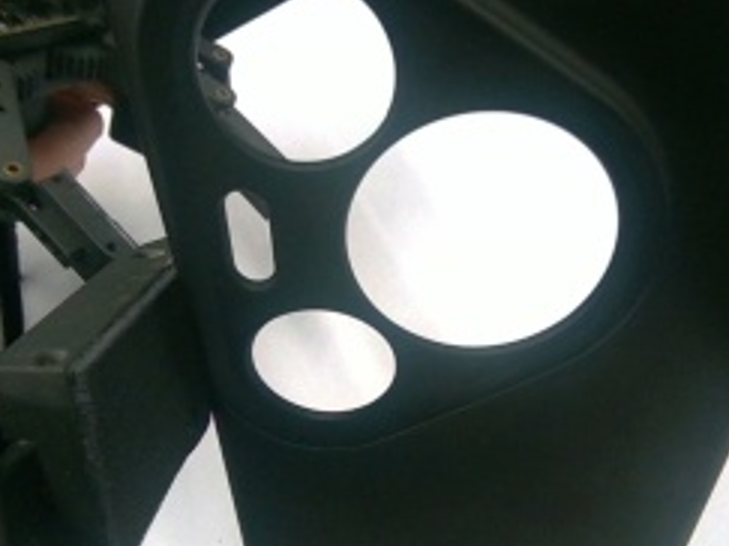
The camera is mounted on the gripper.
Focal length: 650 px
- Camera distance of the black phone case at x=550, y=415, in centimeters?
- around 8.7 centimeters
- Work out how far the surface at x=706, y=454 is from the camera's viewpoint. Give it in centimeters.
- around 9.1 centimeters
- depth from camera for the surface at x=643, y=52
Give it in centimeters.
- around 6.4 centimeters
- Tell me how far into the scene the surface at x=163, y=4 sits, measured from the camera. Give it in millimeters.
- around 69 millimeters
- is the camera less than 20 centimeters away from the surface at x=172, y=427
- yes
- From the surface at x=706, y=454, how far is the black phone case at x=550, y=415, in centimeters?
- around 2.6 centimeters
